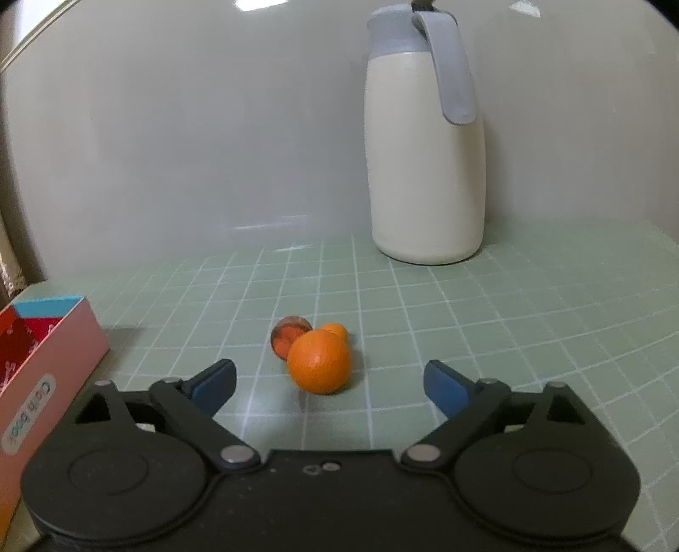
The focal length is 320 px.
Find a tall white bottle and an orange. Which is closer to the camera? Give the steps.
Tall white bottle: pixel (425, 146), depth ≈ 25.1 cm
Orange: pixel (319, 357), depth ≈ 17.4 cm
Depths: 17.4 < 25.1
Closer: orange
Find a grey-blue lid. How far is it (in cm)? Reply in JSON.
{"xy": [392, 29], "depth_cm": 21.2}
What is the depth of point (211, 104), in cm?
35.4
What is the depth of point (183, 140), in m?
0.378
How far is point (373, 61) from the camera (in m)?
0.246
